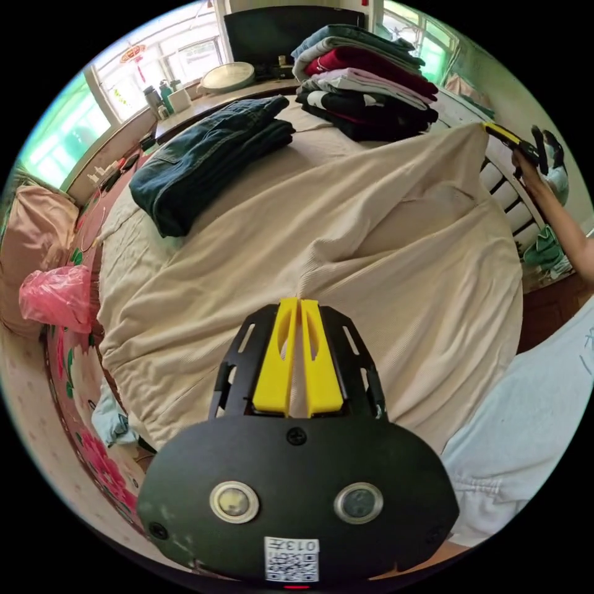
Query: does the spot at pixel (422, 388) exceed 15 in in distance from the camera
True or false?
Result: False.
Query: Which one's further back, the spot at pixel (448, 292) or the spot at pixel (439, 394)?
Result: spot at pixel (448, 292)
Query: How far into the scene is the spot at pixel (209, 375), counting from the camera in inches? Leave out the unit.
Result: 6.4
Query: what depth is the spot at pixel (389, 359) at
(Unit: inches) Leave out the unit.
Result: 6.5
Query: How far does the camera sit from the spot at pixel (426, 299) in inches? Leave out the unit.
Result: 7.1
